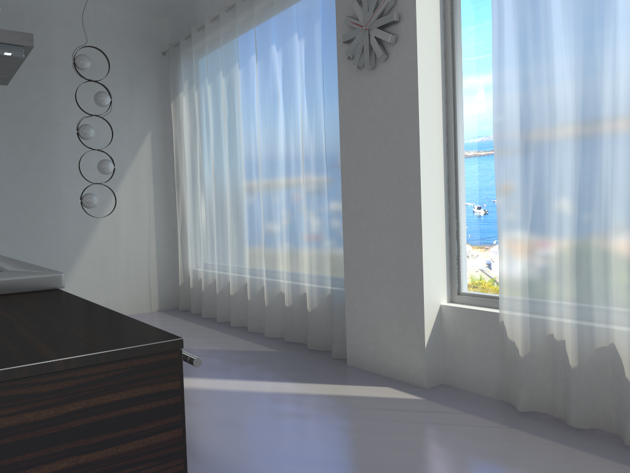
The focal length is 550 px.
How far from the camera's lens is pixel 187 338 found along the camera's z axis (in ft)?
16.3

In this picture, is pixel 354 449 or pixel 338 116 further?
pixel 338 116

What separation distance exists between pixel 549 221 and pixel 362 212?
1.30m

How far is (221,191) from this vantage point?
553cm

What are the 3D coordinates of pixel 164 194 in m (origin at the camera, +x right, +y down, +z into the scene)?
(-1.81, -0.50, 6.57)

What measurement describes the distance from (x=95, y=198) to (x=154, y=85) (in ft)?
5.91

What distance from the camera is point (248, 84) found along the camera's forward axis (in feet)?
16.4

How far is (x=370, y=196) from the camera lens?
3.65 metres

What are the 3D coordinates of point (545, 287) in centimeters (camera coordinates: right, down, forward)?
(117, 26, 278)

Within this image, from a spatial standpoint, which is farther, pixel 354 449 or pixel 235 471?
pixel 354 449

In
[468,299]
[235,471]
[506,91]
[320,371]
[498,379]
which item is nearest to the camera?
[235,471]

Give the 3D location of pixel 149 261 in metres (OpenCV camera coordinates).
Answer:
(-1.96, 0.30, 6.47)

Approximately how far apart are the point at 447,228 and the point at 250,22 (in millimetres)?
2814

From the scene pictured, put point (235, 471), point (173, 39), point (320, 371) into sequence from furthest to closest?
point (173, 39)
point (320, 371)
point (235, 471)

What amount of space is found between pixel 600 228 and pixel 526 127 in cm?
62

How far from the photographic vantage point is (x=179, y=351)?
3.48ft

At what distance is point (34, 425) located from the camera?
0.91 meters

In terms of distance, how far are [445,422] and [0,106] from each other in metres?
5.24

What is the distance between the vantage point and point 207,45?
5530mm

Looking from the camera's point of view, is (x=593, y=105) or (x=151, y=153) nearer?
(x=593, y=105)

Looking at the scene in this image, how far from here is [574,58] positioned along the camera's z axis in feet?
8.35

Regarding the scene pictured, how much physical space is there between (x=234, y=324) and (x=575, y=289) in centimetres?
349

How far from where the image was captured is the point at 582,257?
101 inches
